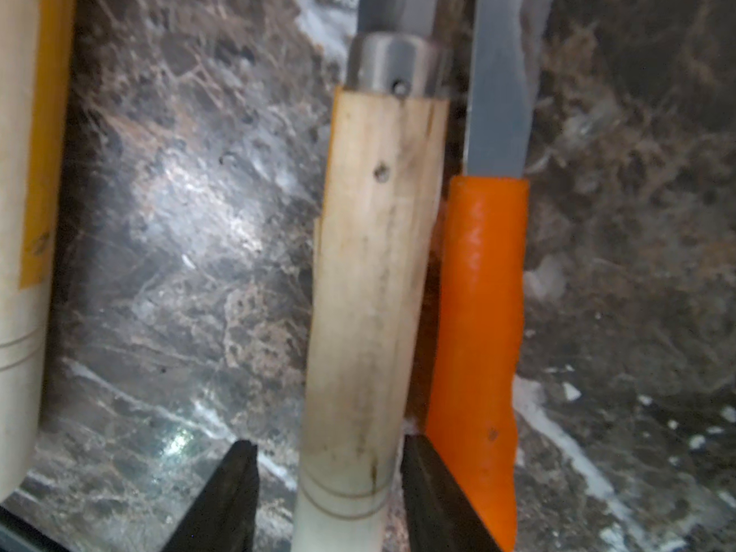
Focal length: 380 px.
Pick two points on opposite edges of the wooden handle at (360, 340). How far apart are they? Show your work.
Actual span ≈ 2.1 cm
Edge pixels: (311, 333), (413, 348)
Span in the image = sqrt((413 - 311)^2 + (348 - 333)^2) = 103 px
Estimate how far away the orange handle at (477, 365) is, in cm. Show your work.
Actual span ≈ 1.7 cm
Edge pixels: (435, 364), (516, 367)
Span in the image = sqrt((516 - 435)^2 + (367 - 364)^2) = 81 px
Depth = focal length * actual span / span in the image = 380 * 1.7 / 81 = 8.0 cm
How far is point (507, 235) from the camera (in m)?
0.08
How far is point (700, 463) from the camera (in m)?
0.10
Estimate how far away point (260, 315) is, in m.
0.10
